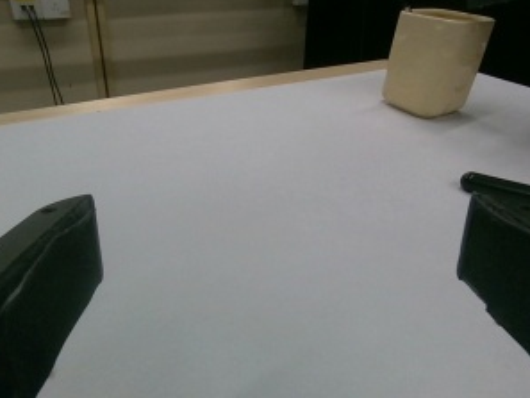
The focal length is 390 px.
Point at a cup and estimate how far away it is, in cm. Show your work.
Pixel: (441, 36)
Opposite edges: (392, 49), (476, 73)
Size in pixels = √((476 - 392)² + (73 - 49)²) = 87 px
Real size ≈ 9.6 cm
Distance = focal length · real size / size in pixels = 390 · 9.6 / 87 = 43.0 cm
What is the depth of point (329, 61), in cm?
148.1
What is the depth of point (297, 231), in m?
0.265
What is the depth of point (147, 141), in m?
0.368
